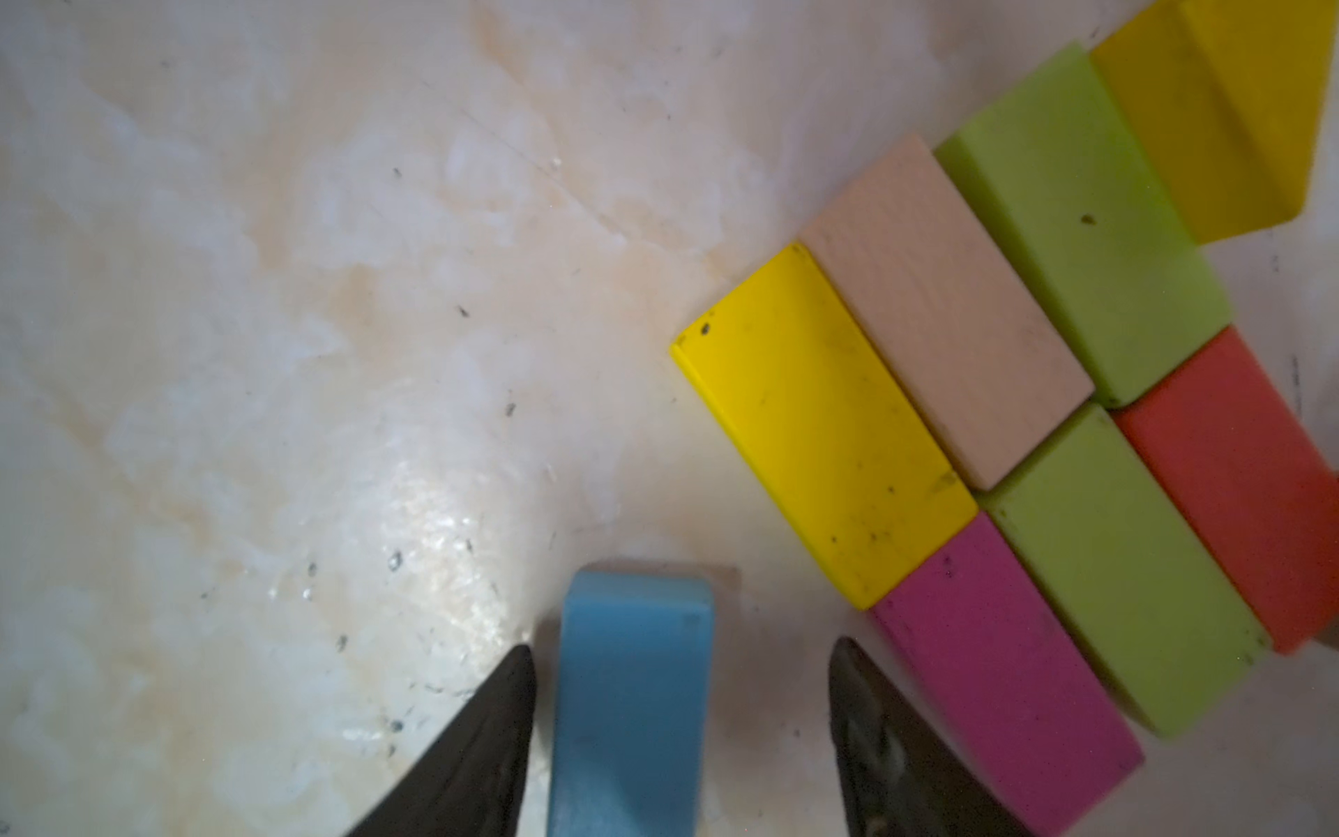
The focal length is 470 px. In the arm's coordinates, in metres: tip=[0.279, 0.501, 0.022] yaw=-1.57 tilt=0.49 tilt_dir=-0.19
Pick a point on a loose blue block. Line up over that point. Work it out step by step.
Loose blue block: at (629, 723)
Spot straight below the gripper: (673, 681)
Gap right in the image ≈ -0.009 m
Gap up in the image ≈ -0.002 m
Image right, in the arm's axes = (cos(yaw), sin(yaw)) = (cos(-1.57), sin(-1.57)) = (0.001, -1.000)
Image up, in the arm's axes = (-sin(yaw), cos(yaw)) = (1.000, 0.001)
Move = gap right × image right + gap up × image up = -0.009 × (0.001, -1.000) + (-0.002) × (1.000, 0.001) = (-0.002, 0.009) m
Goal = tip + move = (0.279, 0.501) + (-0.002, 0.009) = (0.277, 0.510) m
Distance to move = √((-0.002)² + 0.009²) = 0.009 m
Lined up already (within 0.02 m)? 0.009 < 0.02, so yes
